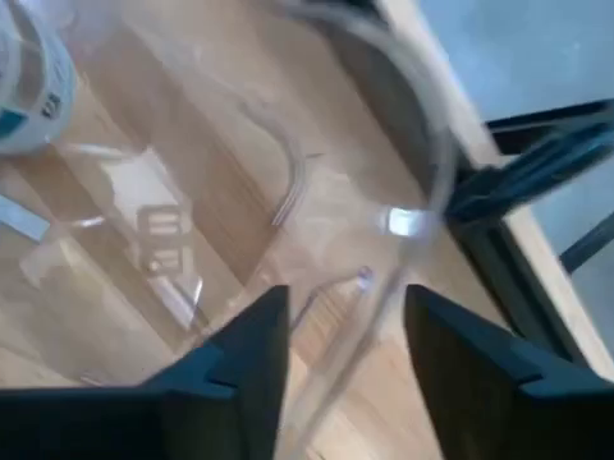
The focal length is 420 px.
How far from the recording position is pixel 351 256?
0.653ft

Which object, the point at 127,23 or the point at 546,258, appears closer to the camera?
the point at 127,23

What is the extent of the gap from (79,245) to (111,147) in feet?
0.14

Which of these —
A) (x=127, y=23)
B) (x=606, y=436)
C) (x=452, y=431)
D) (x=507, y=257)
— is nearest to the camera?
(x=606, y=436)

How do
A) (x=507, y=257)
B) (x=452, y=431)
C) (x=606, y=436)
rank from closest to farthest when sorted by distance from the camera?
(x=606, y=436)
(x=452, y=431)
(x=507, y=257)

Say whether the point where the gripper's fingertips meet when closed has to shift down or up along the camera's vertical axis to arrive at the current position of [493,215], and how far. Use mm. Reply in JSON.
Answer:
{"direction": "up", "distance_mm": 25}

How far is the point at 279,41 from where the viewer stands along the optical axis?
17.9cm

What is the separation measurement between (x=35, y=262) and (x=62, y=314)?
25 millimetres

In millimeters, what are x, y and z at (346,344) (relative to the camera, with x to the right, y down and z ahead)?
(19, 57, 205)

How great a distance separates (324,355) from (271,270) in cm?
5.1

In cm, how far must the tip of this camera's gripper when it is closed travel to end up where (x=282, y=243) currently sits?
8.8

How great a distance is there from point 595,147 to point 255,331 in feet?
0.54

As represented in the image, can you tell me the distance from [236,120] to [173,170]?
0.114 feet

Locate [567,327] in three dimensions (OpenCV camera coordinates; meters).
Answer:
(0.131, 0.049, 0.205)

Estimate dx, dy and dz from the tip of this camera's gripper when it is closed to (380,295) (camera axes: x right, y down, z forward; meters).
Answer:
(0.024, 0.014, 0.096)

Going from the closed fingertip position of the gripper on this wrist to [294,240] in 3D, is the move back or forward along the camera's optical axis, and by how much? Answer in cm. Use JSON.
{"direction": "forward", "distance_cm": 8.4}

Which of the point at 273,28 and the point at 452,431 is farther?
the point at 273,28

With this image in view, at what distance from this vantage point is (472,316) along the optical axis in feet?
0.28

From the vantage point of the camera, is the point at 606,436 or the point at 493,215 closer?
the point at 606,436

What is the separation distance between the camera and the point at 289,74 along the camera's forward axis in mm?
181

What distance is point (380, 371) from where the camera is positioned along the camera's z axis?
8.28 inches

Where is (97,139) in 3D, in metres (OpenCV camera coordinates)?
(-0.087, -0.037, 0.172)

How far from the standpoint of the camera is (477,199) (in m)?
0.18

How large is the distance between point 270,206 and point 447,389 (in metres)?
0.12

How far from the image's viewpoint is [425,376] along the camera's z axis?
0.294 feet

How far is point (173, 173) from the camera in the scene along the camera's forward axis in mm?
180

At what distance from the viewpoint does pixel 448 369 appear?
0.08m
